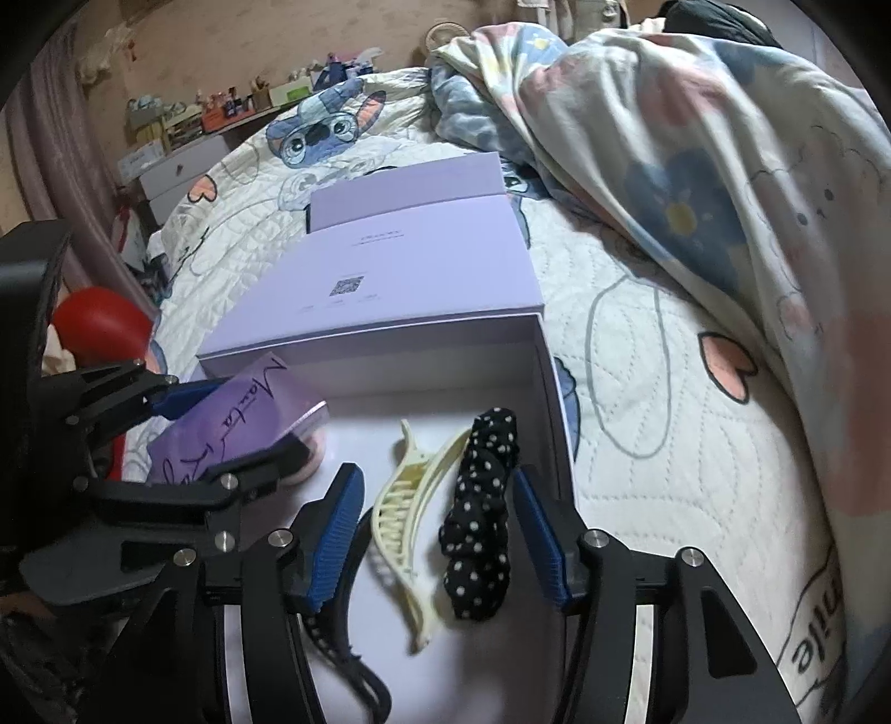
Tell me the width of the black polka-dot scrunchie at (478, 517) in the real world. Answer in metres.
0.025 m
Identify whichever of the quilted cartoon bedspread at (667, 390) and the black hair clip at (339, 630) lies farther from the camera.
the quilted cartoon bedspread
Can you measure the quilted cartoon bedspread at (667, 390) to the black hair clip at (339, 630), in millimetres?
214 mm
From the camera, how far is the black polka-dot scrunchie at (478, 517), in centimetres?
13.3 cm
